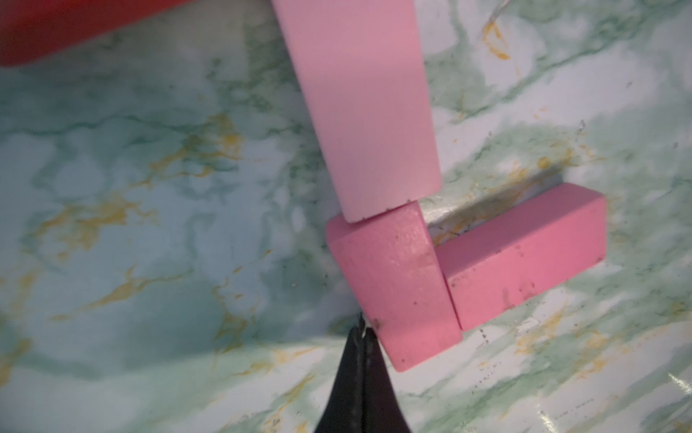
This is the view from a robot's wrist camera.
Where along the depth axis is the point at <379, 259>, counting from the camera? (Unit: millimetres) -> Roughly 72 millimetres.
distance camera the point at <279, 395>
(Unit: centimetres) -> I'd estimate 10.5 centimetres.
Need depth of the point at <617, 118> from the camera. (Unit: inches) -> About 3.6 inches.
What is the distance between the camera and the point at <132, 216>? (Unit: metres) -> 0.071 metres from the camera.
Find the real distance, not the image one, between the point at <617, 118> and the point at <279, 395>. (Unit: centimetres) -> It comes to 17.1 centimetres.
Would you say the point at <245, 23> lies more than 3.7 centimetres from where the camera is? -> yes
